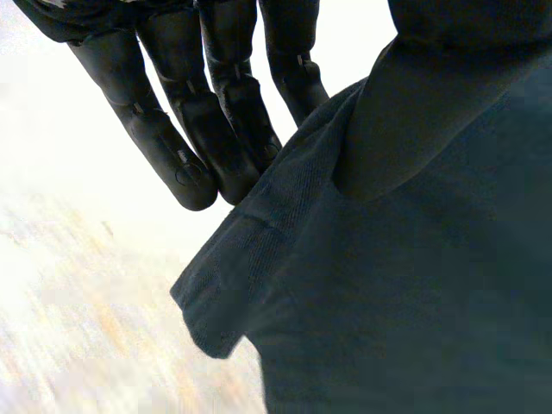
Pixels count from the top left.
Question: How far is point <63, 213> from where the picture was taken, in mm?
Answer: about 737 mm

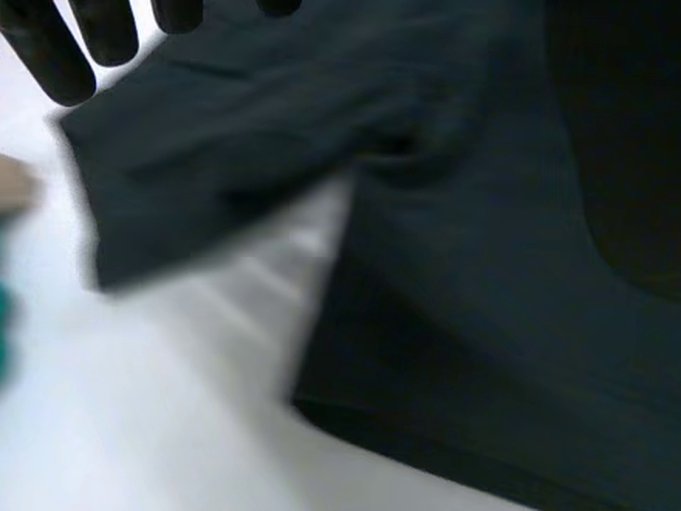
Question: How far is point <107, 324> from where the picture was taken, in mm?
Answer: about 294 mm

